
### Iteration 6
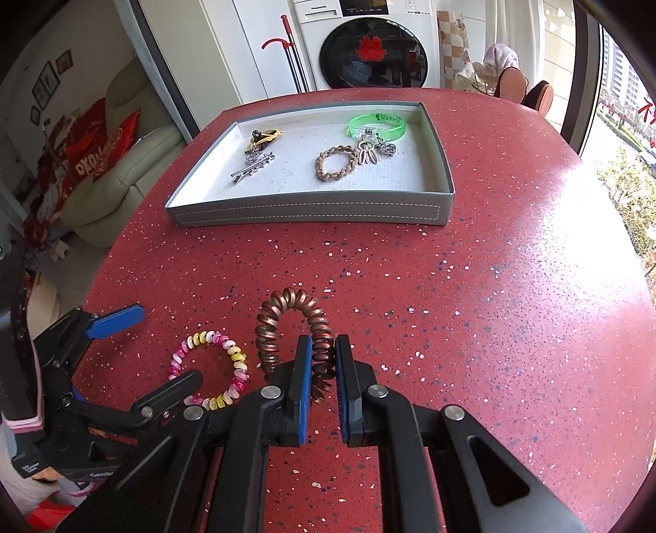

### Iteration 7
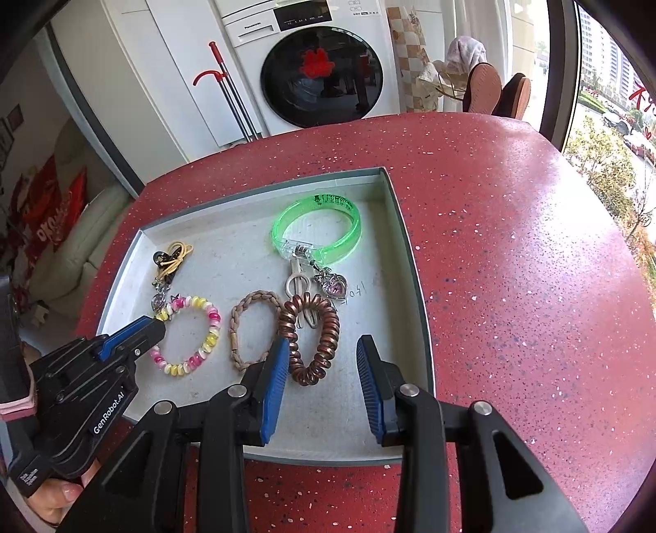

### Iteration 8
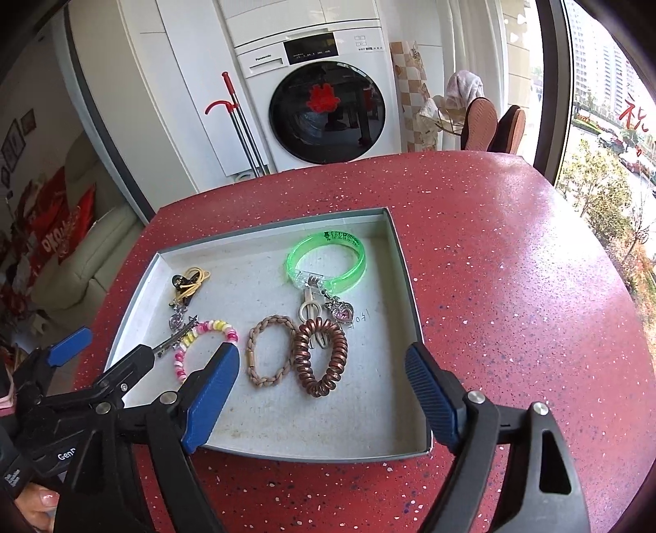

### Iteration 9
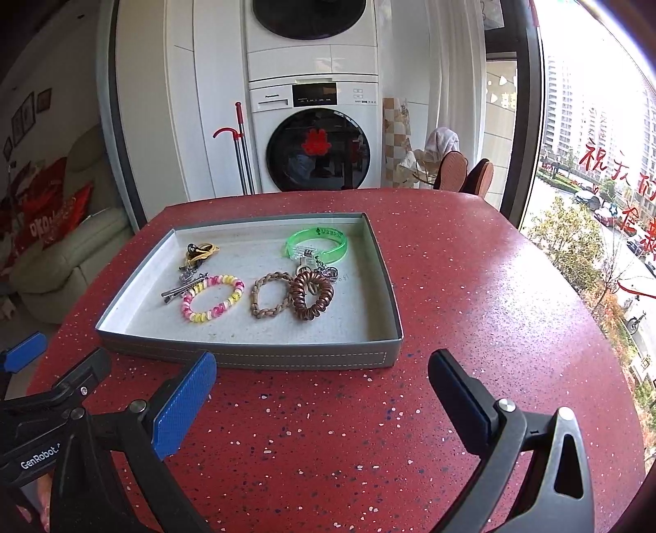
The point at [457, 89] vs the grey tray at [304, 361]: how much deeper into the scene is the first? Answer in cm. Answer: 54.6cm
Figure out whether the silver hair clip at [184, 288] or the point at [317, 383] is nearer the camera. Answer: the point at [317, 383]
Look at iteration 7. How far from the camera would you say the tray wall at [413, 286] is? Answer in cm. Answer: 14.0cm
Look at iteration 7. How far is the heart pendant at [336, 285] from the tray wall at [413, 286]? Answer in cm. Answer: 5.6cm
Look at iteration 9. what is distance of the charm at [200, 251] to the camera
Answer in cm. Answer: 29.6cm
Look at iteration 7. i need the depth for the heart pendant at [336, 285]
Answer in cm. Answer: 17.5cm
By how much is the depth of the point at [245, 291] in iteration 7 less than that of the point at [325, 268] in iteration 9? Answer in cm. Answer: 7.7cm
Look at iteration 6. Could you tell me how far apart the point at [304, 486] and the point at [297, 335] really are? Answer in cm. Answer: 10.5cm
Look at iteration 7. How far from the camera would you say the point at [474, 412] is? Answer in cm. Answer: 6.2cm
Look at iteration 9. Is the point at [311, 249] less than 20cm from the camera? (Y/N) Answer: N
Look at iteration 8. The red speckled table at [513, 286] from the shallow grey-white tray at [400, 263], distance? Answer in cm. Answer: 11.8cm
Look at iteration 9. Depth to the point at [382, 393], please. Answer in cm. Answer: 17.1cm
